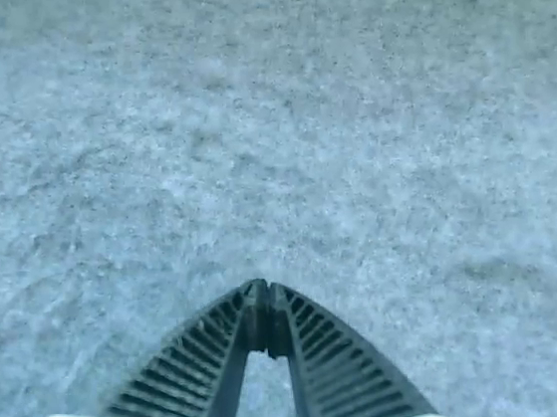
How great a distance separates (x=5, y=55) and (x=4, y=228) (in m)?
0.111

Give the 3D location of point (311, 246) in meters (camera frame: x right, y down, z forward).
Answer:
(0.014, 0.016, 0.184)

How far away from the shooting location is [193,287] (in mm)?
178

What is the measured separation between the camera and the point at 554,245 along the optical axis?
18.4 centimetres

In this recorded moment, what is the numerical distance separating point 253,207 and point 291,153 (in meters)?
0.034

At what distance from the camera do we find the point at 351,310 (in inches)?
6.75

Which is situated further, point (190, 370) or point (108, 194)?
point (108, 194)

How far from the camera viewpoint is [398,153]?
209 millimetres

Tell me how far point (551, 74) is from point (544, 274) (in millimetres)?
120

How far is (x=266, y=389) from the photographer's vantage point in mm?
159

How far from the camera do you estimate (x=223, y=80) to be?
23.6 centimetres

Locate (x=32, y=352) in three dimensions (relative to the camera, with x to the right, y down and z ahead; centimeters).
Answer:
(-8.8, 5.2, 16.7)

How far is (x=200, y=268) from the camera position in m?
0.181

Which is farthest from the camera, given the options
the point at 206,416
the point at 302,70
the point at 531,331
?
the point at 302,70

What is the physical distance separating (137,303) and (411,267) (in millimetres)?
109

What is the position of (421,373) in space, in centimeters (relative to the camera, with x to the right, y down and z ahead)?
(5.2, 6.0, 16.1)

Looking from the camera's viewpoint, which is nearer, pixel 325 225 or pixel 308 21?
pixel 325 225

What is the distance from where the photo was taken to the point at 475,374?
16.0 cm

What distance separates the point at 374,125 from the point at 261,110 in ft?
0.184

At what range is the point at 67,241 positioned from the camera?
0.621 ft

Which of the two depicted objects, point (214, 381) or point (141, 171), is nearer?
point (214, 381)

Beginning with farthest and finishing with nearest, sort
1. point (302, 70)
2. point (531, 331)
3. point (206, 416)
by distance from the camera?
point (302, 70) → point (531, 331) → point (206, 416)
